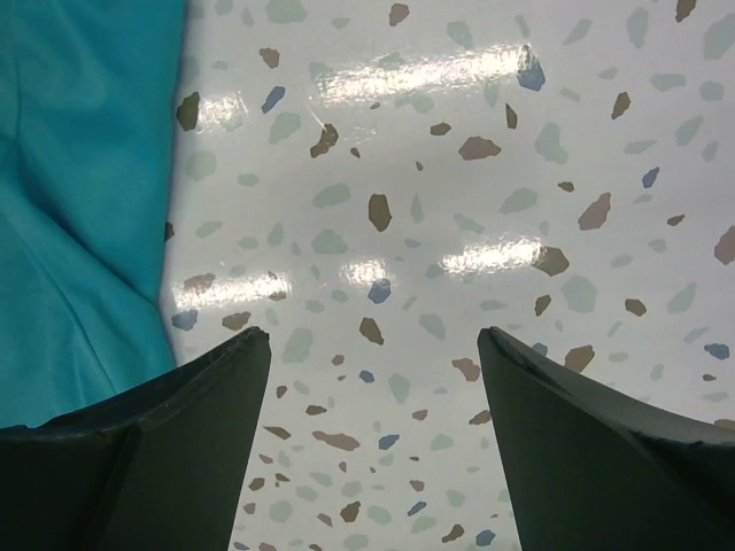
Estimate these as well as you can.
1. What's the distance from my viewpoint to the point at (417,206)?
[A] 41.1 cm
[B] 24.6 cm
B
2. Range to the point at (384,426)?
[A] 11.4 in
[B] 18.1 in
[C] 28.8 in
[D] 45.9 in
A
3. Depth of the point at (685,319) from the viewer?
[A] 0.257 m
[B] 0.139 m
A
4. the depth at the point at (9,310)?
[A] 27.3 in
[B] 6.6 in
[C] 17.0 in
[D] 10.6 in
D
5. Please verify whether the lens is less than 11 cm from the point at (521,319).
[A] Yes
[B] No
B
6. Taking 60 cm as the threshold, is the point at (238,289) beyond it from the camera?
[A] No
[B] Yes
A
